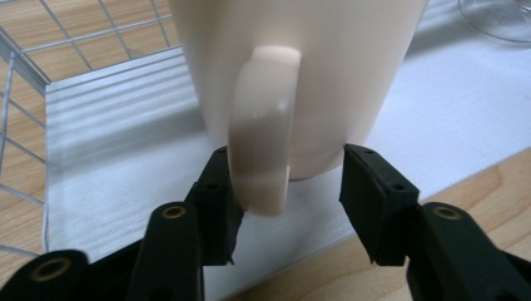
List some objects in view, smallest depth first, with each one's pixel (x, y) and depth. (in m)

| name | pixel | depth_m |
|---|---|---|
| white paper towel | [125, 141] | 0.143 |
| white wire rack | [19, 60] | 0.153 |

